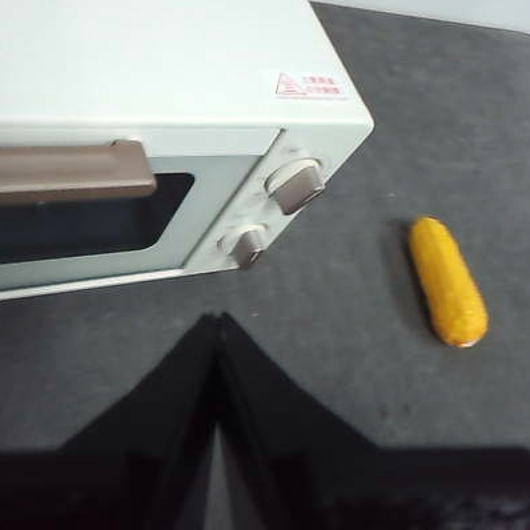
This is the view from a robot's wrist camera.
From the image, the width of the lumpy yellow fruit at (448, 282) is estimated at 4.7 centimetres.
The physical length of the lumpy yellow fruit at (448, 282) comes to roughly 13.4 centimetres.
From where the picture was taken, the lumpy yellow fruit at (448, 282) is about 54.9 centimetres away.
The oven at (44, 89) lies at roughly 27.4 centimetres from the camera.
